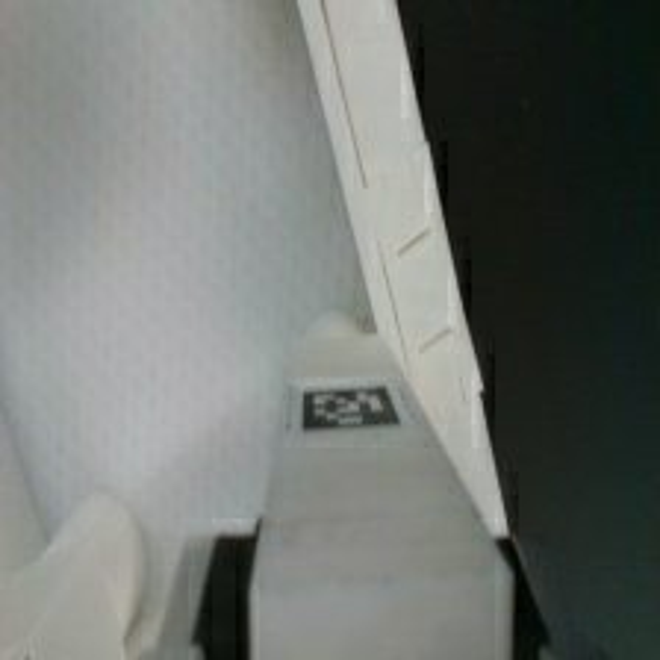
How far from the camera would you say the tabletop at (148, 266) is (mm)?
about 178 mm
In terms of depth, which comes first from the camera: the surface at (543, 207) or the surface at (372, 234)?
the surface at (372, 234)
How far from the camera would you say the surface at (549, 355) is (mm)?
about 186 mm
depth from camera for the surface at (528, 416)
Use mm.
about 189 mm
